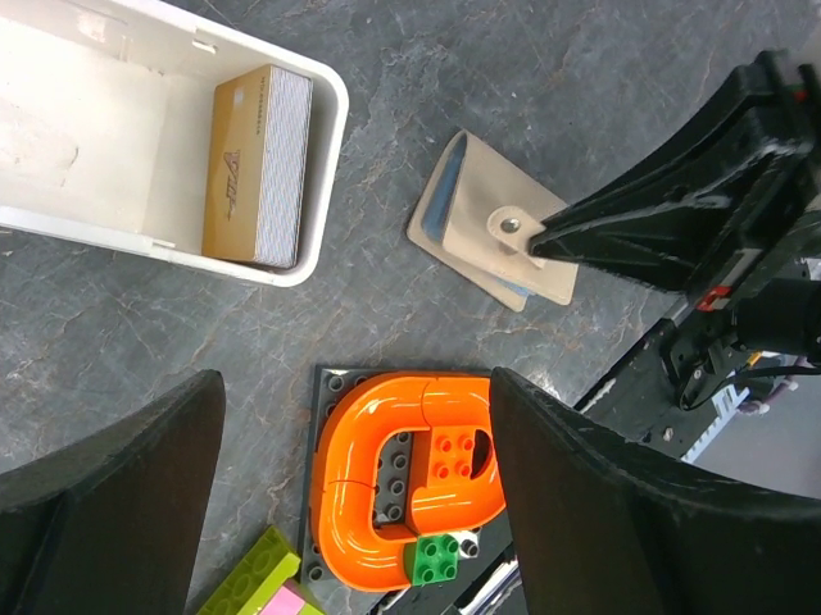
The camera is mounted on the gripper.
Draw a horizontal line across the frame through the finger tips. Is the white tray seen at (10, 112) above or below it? above
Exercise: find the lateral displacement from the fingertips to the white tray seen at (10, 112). left: 15.0 centimeters
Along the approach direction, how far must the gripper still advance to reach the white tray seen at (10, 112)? 14.0 centimeters
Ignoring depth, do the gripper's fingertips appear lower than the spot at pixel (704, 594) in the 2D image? no
